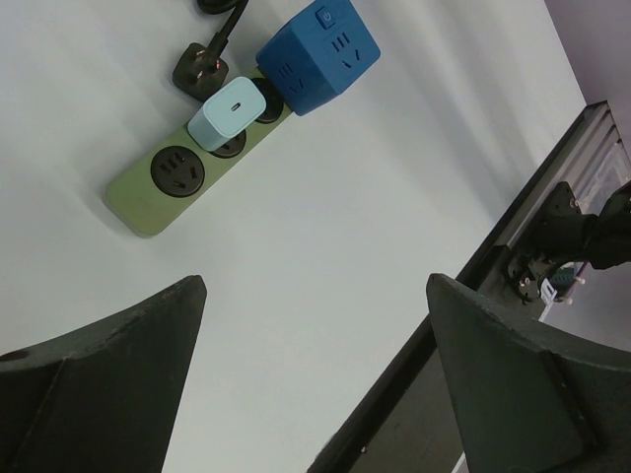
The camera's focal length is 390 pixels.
Is the gap between the fingertips and the green power strip located at [148, 211] smaller than 32 centimeters? Return a boolean.
True
Which is nearer the fingertip pads, the blue cube plug located at [325, 48] or the light blue charger located at [233, 108]?
The light blue charger.
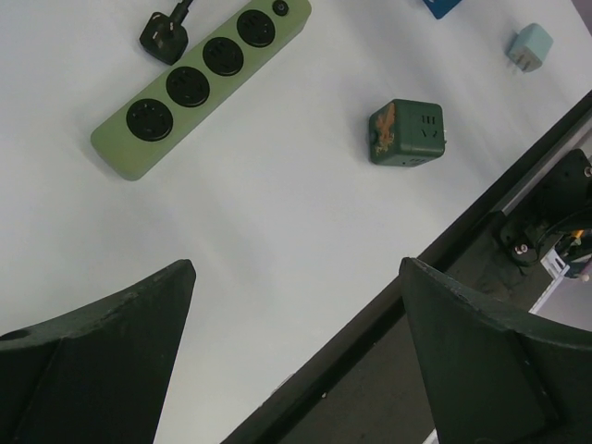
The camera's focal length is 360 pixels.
Is the gap between the fingertips and the plug located at [163, 39] smaller than 58 centimeters? Return a boolean.
True
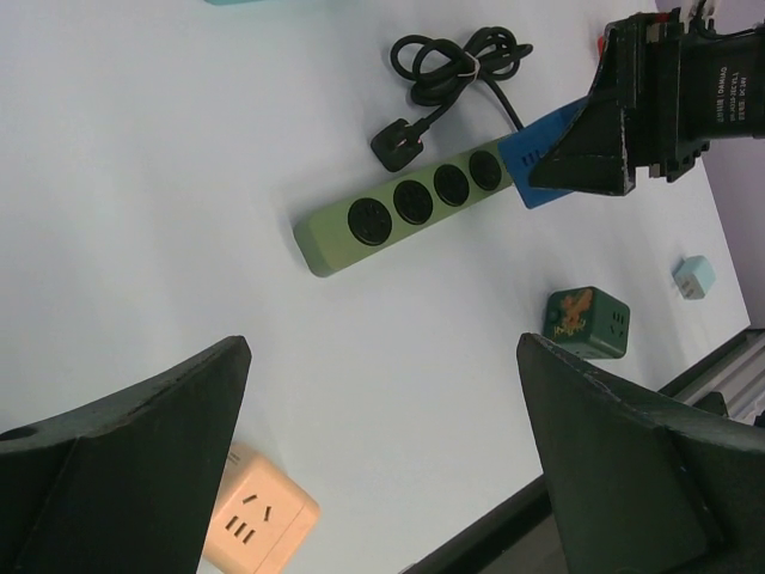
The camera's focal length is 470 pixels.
Is the gap between the fingertips and the dark green cube adapter located at [586, 319] smaller than 10 centimeters? Return a boolean.
False
